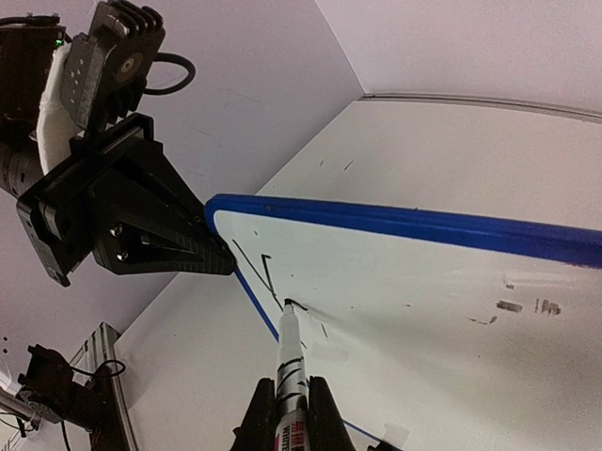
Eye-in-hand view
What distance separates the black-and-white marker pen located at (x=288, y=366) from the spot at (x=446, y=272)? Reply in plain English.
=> The black-and-white marker pen located at (x=288, y=366) and the spot at (x=446, y=272) are 6.0 centimeters apart.
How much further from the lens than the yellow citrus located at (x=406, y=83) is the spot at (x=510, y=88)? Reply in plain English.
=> The camera can't see the yellow citrus from here.
